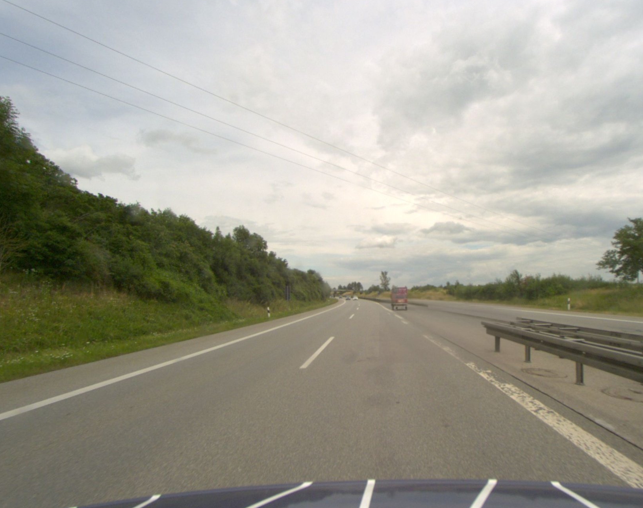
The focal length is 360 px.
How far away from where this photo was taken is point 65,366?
1005cm

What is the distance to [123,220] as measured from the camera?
1022 inches

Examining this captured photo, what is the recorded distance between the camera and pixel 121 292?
75.8ft

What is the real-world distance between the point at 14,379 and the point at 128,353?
363cm

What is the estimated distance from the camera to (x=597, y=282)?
120 ft

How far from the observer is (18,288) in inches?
687

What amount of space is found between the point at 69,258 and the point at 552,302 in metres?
41.4

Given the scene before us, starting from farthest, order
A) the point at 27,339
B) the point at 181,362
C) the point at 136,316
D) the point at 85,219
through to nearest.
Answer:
the point at 85,219
the point at 136,316
the point at 27,339
the point at 181,362

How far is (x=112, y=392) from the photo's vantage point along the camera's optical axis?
726 centimetres

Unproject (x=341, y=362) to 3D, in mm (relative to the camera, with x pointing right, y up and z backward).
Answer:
(547, -2764, -8825)

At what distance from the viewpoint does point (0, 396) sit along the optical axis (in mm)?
7502

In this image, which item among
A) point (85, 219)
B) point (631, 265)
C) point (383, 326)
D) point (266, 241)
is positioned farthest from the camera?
point (266, 241)

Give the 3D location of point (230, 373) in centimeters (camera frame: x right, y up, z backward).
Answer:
(-200, -277, -827)

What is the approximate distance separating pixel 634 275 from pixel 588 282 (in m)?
11.3

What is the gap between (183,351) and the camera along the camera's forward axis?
12.6 meters

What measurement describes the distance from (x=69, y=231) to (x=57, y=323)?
17.6ft

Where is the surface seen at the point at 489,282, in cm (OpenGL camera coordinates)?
(3044, -505, -6075)

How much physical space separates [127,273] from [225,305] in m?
10.0

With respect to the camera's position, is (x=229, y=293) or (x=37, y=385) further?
(x=229, y=293)

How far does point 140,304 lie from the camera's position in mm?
22345

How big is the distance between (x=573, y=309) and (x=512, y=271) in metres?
25.0

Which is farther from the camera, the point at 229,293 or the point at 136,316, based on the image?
the point at 229,293

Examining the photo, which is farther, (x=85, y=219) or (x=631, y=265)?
(x=631, y=265)
